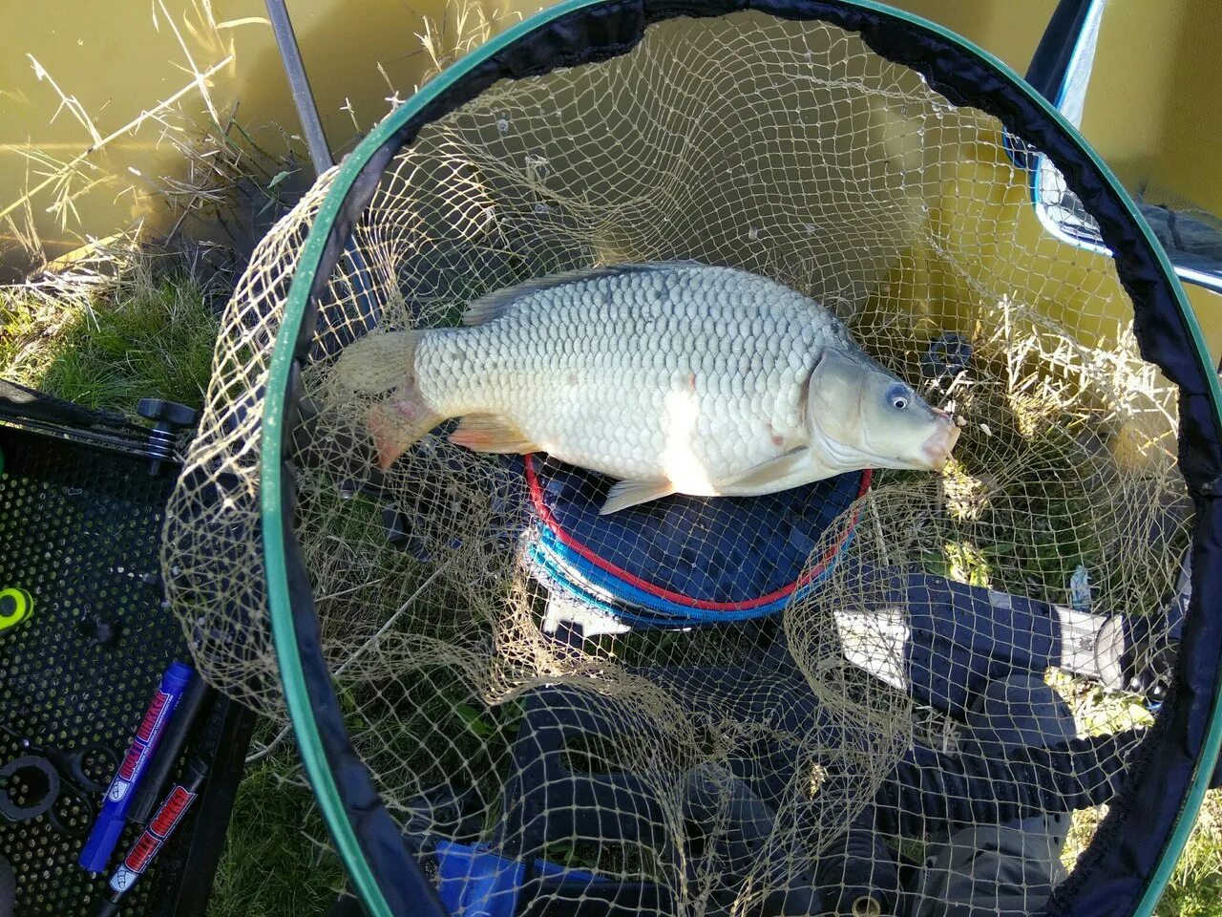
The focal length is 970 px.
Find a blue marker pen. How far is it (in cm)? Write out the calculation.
Pixel: (132, 769)
Edges: (88, 869), (181, 664)
Apparent size = sqrt((181 - 88)^2 + (869 - 664)^2) = 225 px
Real size ≈ 13.5 cm
Depth = focal length * real size / apparent size = 970 * 13.5 / 225 = 58.2 cm
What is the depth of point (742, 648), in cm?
75.2
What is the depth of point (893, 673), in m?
0.689
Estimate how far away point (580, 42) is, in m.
0.540
